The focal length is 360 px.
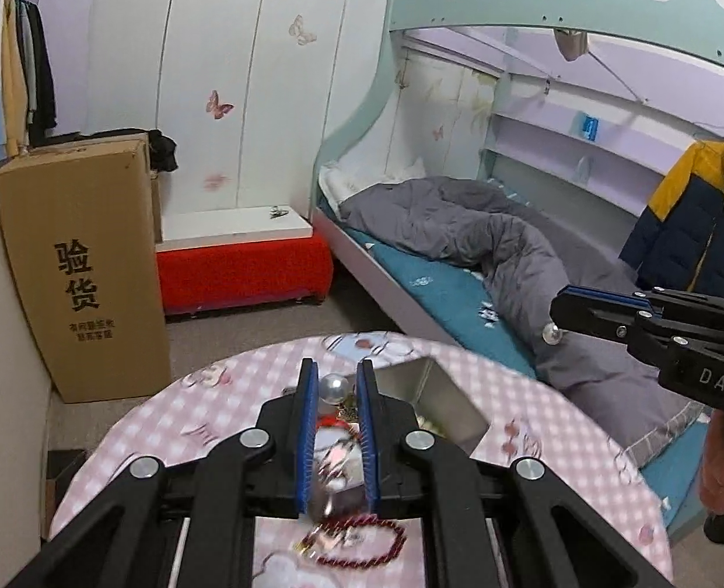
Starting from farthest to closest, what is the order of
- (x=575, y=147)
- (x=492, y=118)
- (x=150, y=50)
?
(x=492, y=118) > (x=575, y=147) > (x=150, y=50)

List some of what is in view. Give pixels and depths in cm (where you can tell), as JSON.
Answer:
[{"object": "round pink-checked desk", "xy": [217, 406], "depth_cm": 31.0}, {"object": "pearl", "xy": [335, 388], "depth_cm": 12.7}, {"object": "tin box", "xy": [442, 393], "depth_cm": 31.6}, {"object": "red bracelet", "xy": [364, 545]}]

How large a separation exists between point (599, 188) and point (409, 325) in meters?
1.298

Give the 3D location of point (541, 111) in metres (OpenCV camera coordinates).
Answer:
(1.073, -1.055, 1.732)

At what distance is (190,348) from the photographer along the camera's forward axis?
1320mm

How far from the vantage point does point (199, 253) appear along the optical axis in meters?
1.276

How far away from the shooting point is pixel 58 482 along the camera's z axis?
67.5 centimetres

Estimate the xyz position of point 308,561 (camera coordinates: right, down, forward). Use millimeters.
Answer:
(-35, 193, 205)

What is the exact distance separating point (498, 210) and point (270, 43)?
1.302 m

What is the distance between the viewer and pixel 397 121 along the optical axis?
1.769 m

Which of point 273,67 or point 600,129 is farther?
point 600,129

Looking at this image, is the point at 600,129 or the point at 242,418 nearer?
the point at 242,418

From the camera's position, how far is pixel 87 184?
0.665 metres

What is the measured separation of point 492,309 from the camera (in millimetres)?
1121

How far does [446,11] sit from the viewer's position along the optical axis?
43.24 inches

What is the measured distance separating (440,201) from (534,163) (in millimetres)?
757

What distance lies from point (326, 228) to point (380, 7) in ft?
3.863

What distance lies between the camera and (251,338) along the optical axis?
4.760ft
